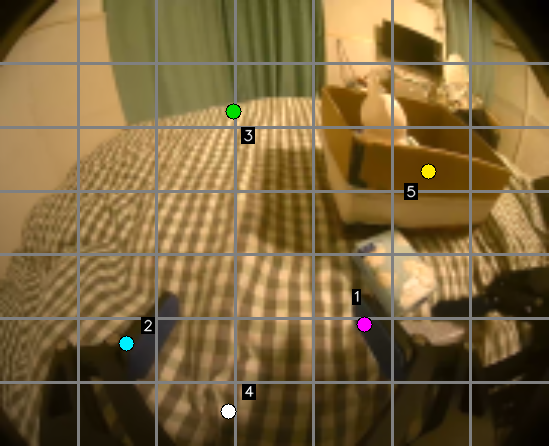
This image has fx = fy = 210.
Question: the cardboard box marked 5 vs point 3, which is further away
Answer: point 3

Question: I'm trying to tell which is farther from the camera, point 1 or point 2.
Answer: point 1

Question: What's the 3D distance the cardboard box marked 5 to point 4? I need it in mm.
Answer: 222 millimetres

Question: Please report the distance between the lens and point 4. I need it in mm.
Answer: 96 millimetres

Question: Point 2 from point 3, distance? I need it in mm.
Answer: 539 millimetres

